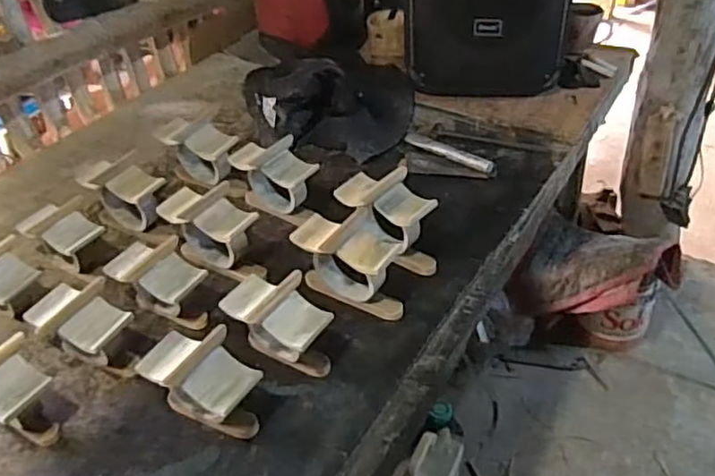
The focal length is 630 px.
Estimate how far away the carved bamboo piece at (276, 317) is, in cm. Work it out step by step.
Opposite edges: (245, 277), (328, 373)
True size: about 13.1 cm
Size in the image = sqrt((328 - 245)^2 + (373 - 277)^2) = 127 px
Depth = focal length * true size / size in the image = 630 * 13.1 / 127 = 65.0 cm
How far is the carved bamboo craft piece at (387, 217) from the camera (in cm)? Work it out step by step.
Opposite edges: (350, 177), (434, 273)
True size: about 15.7 cm
Size in the image = sqrt((434 - 350)^2 + (273 - 177)^2) = 128 px
Depth = focal length * true size / size in the image = 630 * 15.7 / 128 = 77.3 cm
